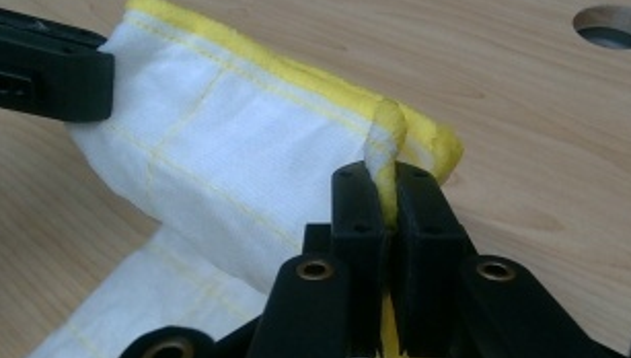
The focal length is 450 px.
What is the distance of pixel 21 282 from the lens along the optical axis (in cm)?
22.3

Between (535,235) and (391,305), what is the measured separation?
0.451ft

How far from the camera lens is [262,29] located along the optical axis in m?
0.333

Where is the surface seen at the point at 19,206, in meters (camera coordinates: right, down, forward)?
(-0.165, 0.016, 0.256)

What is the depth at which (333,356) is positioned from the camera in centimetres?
5.4

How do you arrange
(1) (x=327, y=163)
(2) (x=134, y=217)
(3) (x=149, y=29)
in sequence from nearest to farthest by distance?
(1) (x=327, y=163)
(3) (x=149, y=29)
(2) (x=134, y=217)

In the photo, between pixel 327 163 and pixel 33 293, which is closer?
pixel 327 163

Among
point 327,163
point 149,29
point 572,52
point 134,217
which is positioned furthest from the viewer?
point 572,52

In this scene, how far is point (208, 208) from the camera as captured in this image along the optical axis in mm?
116

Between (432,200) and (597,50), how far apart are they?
0.830 feet

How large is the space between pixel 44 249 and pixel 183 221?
14.9 centimetres

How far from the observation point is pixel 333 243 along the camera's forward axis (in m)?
0.075

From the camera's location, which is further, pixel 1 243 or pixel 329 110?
pixel 1 243

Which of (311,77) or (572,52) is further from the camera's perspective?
(572,52)

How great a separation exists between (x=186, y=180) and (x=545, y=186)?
0.175 m

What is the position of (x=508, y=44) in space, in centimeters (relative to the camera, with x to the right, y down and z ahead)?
(12.5, -8.7, 28.4)

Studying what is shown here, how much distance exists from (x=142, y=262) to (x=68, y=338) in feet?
0.141

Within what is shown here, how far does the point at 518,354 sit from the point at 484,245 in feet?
0.511

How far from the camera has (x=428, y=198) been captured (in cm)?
8.5

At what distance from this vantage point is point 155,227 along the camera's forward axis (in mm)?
233

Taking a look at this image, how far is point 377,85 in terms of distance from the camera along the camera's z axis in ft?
0.906

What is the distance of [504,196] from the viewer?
0.213 m

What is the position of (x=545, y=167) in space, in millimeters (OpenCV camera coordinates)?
(116, -6, 220)
